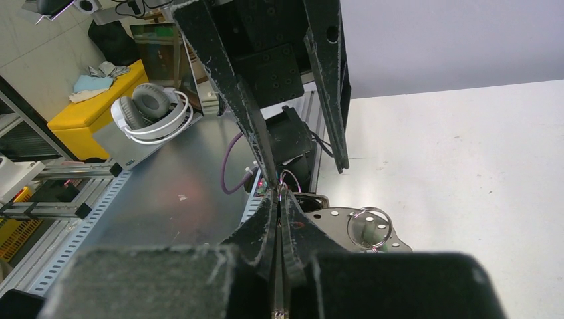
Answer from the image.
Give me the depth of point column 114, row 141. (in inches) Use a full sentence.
The depth of point column 114, row 141 is 30.6 inches.
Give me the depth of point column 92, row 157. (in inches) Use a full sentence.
The depth of point column 92, row 157 is 90.4 inches.
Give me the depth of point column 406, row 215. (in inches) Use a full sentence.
The depth of point column 406, row 215 is 17.5 inches.
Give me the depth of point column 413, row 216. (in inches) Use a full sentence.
The depth of point column 413, row 216 is 17.3 inches.
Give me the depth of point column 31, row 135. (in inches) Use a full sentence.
The depth of point column 31, row 135 is 89.1 inches.
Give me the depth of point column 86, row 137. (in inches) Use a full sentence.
The depth of point column 86, row 137 is 84.4 inches.
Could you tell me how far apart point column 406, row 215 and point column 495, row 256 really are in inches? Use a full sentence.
The Euclidean distance from point column 406, row 215 to point column 495, row 256 measures 4.7 inches.
